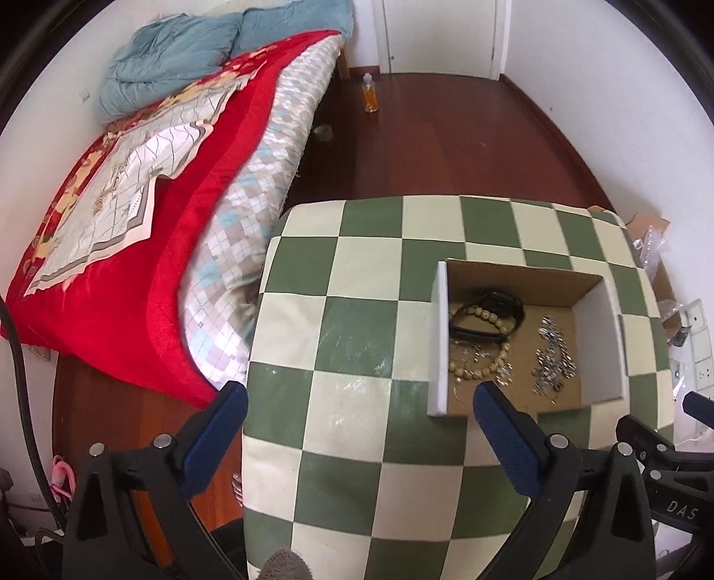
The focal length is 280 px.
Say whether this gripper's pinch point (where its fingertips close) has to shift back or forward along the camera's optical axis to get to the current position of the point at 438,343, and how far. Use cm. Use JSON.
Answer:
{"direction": "forward", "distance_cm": 5.9}

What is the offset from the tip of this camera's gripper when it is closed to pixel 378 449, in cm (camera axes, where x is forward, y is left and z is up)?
(8.6, -1.7, -9.6)

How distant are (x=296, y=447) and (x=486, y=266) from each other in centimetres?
23.1

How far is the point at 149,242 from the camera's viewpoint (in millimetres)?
283

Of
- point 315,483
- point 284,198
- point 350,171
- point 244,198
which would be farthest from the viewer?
point 350,171

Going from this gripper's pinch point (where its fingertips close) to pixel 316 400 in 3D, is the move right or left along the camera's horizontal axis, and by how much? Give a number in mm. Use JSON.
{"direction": "left", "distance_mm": 40}

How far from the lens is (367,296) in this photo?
0.280 meters

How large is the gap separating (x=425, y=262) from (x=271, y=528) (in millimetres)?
324

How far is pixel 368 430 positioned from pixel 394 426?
2.3 centimetres

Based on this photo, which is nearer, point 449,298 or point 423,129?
point 449,298

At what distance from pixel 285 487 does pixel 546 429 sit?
0.842 feet

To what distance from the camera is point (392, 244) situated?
0.991ft

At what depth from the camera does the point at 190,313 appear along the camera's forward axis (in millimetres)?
270

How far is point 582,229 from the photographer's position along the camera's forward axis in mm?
282

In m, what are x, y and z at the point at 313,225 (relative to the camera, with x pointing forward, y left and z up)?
(0.328, 0.057, 0.095)

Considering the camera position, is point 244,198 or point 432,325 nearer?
point 432,325

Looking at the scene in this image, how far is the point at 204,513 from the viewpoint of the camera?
54.5 centimetres

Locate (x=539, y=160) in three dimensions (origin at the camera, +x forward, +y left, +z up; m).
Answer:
(0.947, -0.843, 0.664)

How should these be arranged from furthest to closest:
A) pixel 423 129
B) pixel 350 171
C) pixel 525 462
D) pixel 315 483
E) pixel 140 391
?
pixel 423 129
pixel 350 171
pixel 140 391
pixel 315 483
pixel 525 462

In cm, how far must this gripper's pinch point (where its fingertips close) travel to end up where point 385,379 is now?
12.1

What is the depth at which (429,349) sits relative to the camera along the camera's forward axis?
0.815 ft

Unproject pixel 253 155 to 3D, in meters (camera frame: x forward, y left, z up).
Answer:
(0.404, 0.185, 0.257)

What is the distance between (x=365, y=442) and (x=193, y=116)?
2.667ft

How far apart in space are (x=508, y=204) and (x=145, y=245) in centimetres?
49.3

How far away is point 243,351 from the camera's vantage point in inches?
11.49

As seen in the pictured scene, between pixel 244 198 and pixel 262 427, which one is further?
pixel 244 198

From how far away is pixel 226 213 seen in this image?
0.334 metres
